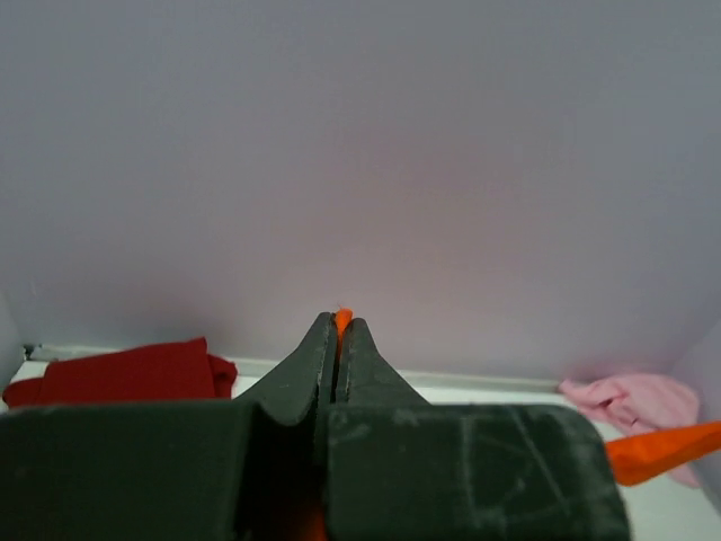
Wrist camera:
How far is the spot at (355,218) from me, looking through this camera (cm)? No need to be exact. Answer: 60 cm.
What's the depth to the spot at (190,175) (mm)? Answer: 536 mm.
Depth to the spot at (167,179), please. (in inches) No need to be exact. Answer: 21 in.
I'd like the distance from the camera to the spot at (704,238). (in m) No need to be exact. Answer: 0.67 m.
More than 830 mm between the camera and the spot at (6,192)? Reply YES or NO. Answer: NO.
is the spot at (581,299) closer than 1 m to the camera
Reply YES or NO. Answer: YES.
